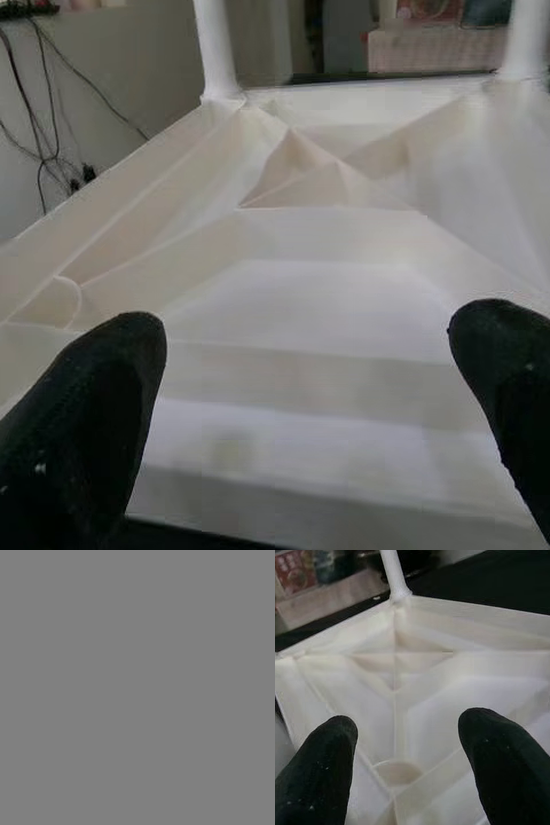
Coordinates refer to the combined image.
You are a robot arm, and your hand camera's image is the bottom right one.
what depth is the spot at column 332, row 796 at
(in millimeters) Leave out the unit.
66

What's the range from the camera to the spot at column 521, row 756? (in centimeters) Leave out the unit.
6.8

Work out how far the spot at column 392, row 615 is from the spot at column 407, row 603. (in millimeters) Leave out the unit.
41

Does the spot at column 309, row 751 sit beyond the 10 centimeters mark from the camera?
no

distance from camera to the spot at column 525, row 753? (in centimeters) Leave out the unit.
6.9

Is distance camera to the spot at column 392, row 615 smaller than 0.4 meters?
no

